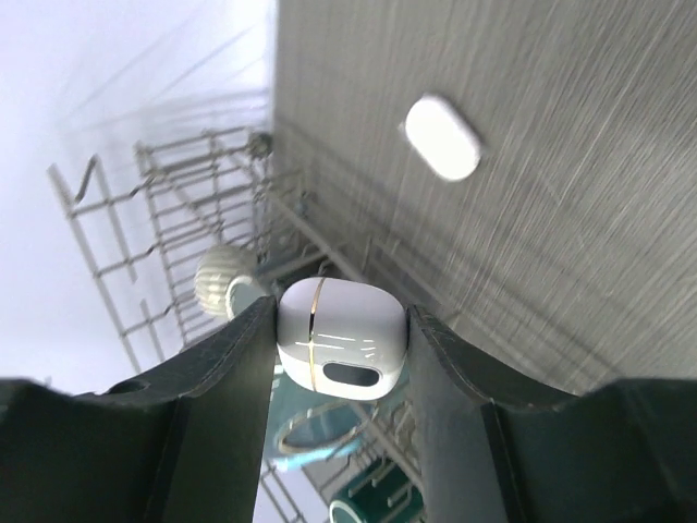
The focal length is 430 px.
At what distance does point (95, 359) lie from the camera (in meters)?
0.589

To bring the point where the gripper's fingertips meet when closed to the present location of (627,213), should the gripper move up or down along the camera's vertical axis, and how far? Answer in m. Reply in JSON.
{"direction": "up", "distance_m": 0.047}

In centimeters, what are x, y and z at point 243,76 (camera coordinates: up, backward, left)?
(20.6, -47.5, 12.0)

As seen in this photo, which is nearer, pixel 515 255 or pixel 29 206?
pixel 515 255

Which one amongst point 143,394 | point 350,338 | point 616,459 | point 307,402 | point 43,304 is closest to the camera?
point 616,459

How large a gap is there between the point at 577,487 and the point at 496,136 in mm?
287

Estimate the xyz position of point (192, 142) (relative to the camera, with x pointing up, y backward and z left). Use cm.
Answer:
(13.2, -47.2, 17.6)

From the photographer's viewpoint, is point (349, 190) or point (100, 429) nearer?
point (100, 429)

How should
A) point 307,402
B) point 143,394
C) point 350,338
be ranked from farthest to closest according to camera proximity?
point 307,402
point 350,338
point 143,394

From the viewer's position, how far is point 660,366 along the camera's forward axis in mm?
273

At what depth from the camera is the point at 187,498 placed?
0.069 metres

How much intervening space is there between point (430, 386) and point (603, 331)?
0.820 ft

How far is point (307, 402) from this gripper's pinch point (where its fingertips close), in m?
0.192

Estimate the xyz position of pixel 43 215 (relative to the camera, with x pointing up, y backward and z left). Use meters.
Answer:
(0.046, -0.421, 0.306)

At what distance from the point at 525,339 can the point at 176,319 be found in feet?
1.631

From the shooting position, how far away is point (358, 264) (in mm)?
478

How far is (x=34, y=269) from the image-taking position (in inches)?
17.68

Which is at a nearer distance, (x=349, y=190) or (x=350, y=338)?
(x=350, y=338)

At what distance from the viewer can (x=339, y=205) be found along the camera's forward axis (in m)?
0.461

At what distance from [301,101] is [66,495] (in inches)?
17.38

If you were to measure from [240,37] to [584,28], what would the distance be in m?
0.343

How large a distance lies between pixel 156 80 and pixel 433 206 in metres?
0.297

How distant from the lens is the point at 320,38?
0.383m

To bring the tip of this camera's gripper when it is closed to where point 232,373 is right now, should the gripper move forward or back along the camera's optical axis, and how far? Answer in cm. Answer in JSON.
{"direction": "back", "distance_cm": 6.6}

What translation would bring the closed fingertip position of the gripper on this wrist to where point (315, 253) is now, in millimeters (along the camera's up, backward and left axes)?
(26, -321, 36)

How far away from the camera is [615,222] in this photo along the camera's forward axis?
260mm

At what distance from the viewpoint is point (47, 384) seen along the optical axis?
558mm
